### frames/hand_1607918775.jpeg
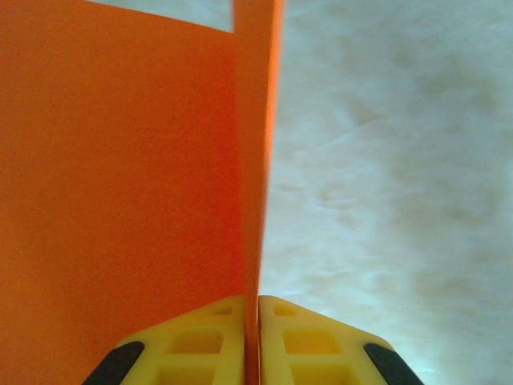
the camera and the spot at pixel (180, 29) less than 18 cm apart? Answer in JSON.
{"result": false}
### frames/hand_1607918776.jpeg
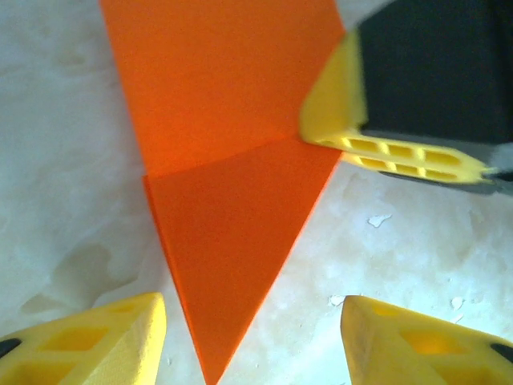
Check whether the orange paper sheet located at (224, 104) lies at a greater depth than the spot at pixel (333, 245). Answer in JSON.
{"result": false}
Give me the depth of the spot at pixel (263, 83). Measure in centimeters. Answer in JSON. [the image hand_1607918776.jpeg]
{"result_cm": 14.1}
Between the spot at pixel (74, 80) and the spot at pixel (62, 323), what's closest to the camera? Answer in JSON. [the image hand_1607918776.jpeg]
{"result": "spot at pixel (62, 323)"}
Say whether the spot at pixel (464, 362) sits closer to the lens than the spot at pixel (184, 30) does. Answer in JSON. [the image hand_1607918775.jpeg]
{"result": false}
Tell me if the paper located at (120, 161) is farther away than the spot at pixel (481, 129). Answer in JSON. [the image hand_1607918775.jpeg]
{"result": false}
